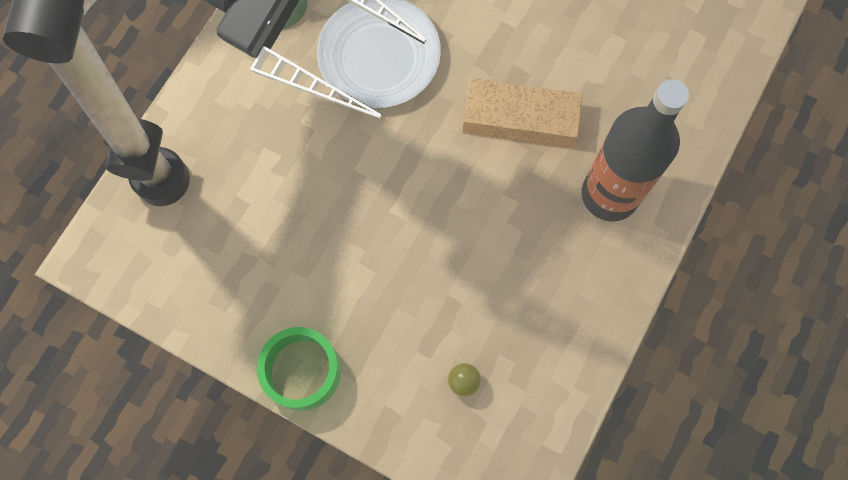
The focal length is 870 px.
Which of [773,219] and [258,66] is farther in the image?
[773,219]

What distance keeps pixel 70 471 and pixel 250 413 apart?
1.216 ft

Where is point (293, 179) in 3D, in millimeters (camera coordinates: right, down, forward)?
(-170, -79, 1132)

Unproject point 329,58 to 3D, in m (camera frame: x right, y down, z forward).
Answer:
(-0.126, -0.243, 1.161)

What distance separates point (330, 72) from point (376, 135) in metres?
0.104

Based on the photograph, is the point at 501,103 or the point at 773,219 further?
the point at 773,219

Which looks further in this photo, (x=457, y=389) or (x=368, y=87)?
(x=368, y=87)

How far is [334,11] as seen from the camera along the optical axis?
1.197 m

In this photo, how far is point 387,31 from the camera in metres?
1.183

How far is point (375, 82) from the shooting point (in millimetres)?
1163

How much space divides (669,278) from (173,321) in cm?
62.4

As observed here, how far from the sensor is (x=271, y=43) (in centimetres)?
77.6

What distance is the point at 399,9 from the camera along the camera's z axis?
1176 mm

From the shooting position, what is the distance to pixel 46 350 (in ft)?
5.882

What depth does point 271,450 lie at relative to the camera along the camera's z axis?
1735 mm

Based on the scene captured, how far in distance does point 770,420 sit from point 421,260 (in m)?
1.005

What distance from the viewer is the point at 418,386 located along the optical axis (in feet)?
3.475
